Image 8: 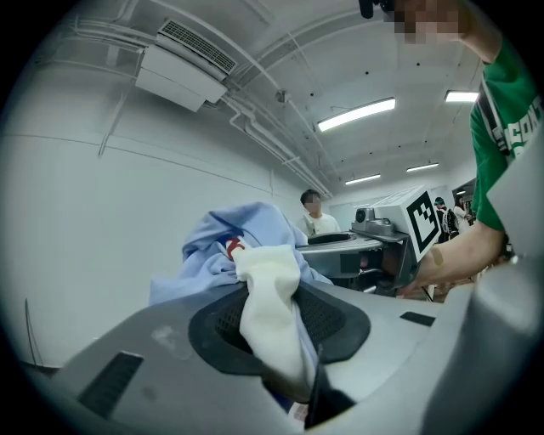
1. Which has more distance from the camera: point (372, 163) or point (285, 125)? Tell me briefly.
I'd go with point (372, 163).
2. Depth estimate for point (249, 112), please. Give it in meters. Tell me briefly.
Point (249, 112) sits about 1.42 m away.
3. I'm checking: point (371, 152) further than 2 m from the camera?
Yes
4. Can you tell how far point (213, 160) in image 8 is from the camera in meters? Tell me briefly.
Its depth is about 1.61 m.
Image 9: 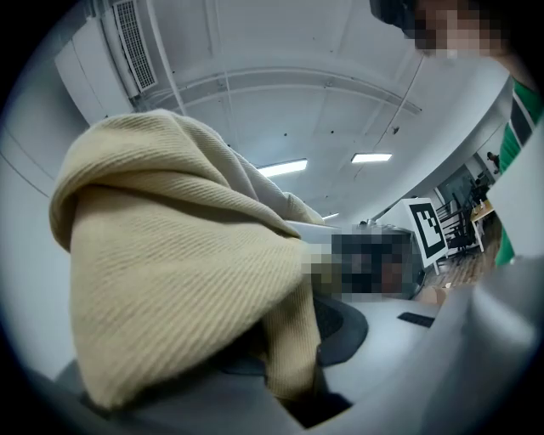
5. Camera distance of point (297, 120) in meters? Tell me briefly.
1.86 m, roughly.
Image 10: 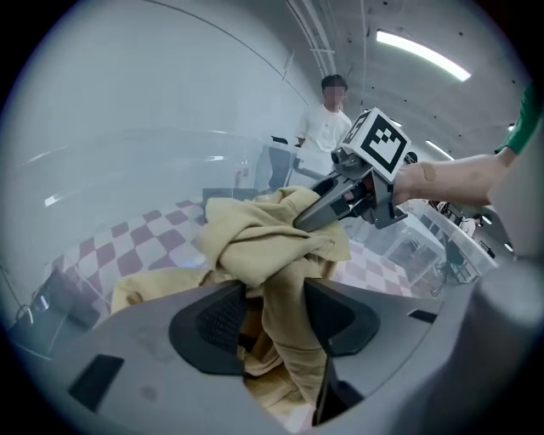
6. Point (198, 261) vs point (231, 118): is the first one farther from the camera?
No
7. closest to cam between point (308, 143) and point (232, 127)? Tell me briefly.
That would be point (308, 143).
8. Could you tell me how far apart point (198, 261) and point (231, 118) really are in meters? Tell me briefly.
roughly 1.60 m
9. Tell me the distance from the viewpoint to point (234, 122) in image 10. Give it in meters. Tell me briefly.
It's roughly 1.30 m from the lens.
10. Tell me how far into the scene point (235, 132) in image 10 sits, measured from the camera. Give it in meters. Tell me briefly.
1.38 m from the camera.
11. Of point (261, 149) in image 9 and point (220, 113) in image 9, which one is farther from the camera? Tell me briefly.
I think point (261, 149) in image 9.
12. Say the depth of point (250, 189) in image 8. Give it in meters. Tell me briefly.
Its depth is about 2.13 m.
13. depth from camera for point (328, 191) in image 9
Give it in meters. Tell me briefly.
I'd estimate 4.60 m.
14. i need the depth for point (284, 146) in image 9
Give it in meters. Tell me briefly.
About 2.33 m from the camera.
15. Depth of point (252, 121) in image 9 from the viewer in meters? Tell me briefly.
I'd estimate 1.71 m.
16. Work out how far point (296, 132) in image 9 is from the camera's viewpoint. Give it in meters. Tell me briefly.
2.08 m.
